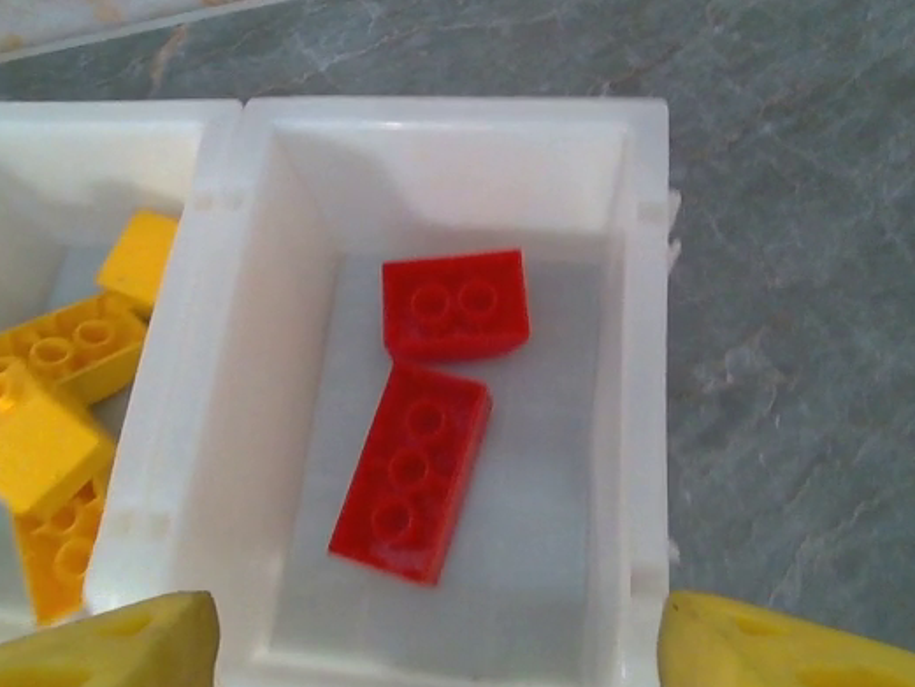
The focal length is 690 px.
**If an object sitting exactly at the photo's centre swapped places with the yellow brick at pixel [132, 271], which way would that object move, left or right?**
left

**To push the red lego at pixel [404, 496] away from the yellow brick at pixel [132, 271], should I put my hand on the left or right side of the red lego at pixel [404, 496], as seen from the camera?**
left

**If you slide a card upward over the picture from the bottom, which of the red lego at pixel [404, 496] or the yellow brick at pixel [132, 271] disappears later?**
the yellow brick

